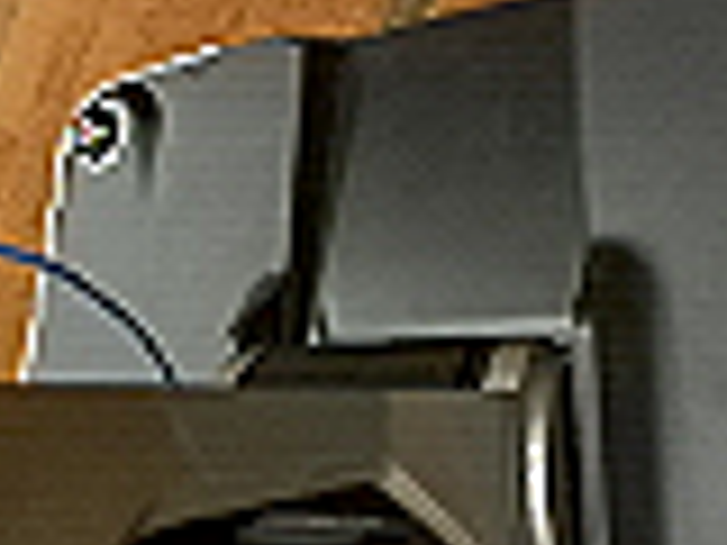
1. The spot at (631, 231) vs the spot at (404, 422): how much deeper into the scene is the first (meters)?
approximately 0.137 m
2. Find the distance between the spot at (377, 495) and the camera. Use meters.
approximately 0.306 m
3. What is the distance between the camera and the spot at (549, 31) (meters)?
approximately 0.518 m
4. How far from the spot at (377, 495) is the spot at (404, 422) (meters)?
approximately 0.040 m
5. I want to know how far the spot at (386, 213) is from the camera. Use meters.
approximately 0.533 m
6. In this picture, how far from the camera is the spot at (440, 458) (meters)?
approximately 0.297 m
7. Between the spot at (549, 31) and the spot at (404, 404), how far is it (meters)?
approximately 0.325 m
